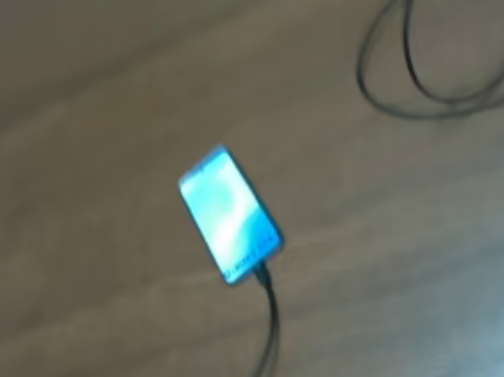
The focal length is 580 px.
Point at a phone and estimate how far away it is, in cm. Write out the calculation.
Location: (235, 222)
Opposite edges: (198, 230), (257, 199)
Size in the image = √((257 - 198)² + (230 - 199)²) = 67 px
Real size ≈ 7.5 cm
Distance = focal length × real size / size in the image = 580 × 7.5 / 67 = 64.9 cm
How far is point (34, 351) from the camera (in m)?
0.685
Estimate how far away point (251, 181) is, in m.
0.644
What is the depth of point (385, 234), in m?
0.540
